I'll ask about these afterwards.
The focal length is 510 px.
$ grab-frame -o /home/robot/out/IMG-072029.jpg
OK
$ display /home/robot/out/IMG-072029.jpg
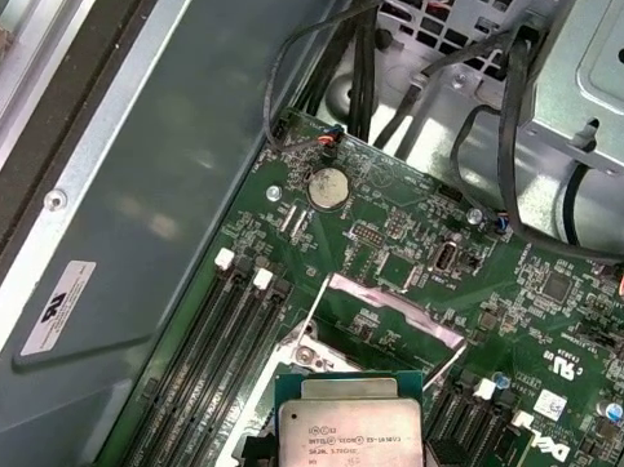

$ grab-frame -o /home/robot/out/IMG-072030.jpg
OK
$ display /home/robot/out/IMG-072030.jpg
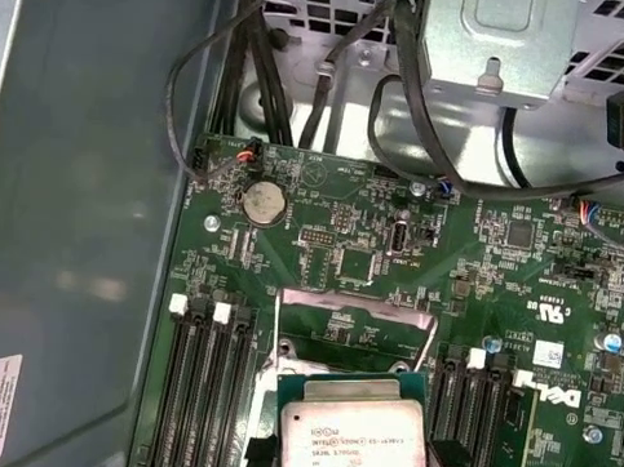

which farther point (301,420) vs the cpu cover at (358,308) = The cpu cover at (358,308)
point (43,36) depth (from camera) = 130 millimeters
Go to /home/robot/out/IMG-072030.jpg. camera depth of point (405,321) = 240 millimeters
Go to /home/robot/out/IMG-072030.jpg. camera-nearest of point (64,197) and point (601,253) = Point (64,197)
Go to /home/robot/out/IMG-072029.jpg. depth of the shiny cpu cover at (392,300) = 251 millimeters
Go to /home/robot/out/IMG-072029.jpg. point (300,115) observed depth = 265 millimeters
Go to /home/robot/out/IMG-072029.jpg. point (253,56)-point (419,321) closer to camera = Point (253,56)
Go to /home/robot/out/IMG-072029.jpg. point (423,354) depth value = 248 millimeters
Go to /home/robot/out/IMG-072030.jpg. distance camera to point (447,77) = 168 millimeters
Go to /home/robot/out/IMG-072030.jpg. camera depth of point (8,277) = 133 millimeters
